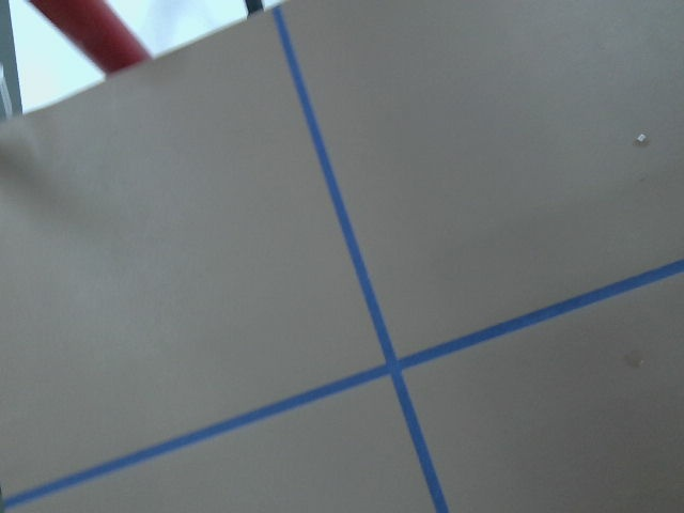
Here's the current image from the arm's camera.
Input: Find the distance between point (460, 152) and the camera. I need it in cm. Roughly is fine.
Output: Around 47 cm
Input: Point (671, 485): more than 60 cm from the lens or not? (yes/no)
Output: No
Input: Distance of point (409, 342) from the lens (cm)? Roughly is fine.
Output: Around 44 cm
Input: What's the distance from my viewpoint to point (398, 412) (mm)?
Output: Around 428 mm
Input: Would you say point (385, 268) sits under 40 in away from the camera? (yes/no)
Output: Yes
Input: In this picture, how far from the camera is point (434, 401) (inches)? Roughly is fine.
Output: Around 17 in
